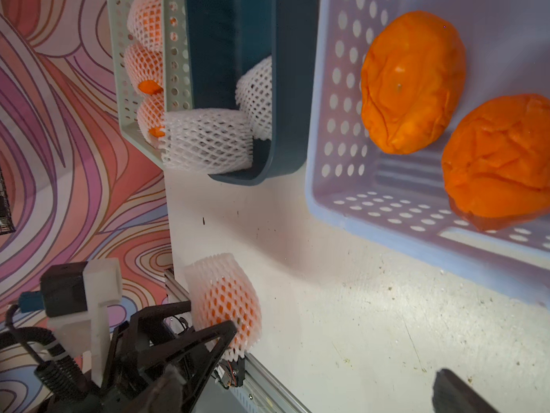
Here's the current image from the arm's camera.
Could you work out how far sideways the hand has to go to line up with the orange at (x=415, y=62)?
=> Right 62 millimetres
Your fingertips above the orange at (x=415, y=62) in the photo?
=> No
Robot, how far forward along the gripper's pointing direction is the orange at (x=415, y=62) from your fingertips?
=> 124 millimetres
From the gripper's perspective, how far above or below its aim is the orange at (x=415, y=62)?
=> Up 104 millimetres
